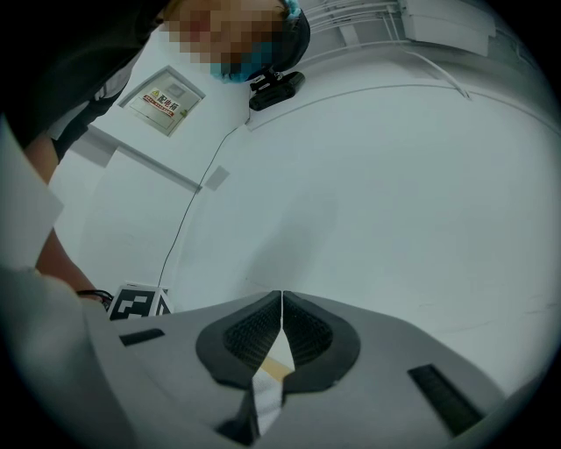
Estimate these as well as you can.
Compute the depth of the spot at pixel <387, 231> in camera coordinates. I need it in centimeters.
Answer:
32.7 cm
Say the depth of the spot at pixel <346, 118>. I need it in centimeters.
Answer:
53.6 cm
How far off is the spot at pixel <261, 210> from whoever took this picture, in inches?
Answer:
24.4 in
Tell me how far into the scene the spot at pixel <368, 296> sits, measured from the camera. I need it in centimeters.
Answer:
29.9 cm
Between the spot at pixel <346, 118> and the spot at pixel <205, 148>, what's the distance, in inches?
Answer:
39.4 in
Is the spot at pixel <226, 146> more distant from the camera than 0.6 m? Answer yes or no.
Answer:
yes
